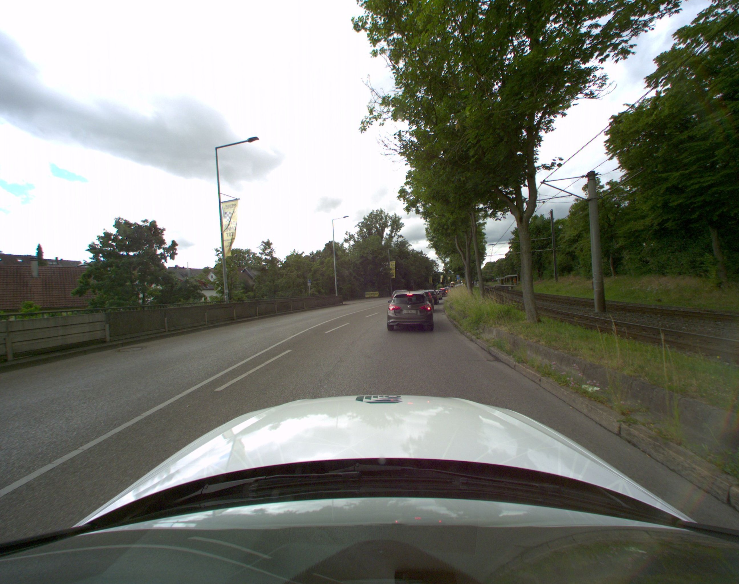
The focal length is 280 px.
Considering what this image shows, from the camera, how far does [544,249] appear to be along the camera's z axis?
48668 millimetres

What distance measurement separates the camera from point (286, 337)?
9.43 meters

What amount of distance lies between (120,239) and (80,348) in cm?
1540

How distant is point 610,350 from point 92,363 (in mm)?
10664

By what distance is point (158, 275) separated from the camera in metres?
17.8

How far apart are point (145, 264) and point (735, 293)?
32.8 meters

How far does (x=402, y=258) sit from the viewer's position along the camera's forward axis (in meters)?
78.9

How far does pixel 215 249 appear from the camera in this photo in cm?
2454

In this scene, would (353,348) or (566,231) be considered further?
(566,231)

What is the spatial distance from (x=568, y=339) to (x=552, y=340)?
456 millimetres

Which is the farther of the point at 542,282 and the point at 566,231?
the point at 542,282

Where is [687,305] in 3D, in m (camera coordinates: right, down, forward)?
(15.43, 0.74, 13.65)

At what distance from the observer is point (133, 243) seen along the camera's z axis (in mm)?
17847

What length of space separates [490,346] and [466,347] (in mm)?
699

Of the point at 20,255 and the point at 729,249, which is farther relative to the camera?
the point at 20,255

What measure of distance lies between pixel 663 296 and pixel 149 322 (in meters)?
26.5

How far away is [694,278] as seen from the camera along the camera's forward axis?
17.7 meters

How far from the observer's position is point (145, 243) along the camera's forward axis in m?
18.2

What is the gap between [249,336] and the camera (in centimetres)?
981

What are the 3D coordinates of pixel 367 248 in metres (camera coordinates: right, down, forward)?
(-1.57, -9.54, 63.74)

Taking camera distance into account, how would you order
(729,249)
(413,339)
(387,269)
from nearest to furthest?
(413,339), (729,249), (387,269)

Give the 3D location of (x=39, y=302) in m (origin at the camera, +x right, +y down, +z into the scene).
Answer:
(-37.16, 1.36, 30.68)

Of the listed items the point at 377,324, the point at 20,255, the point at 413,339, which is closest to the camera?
the point at 413,339
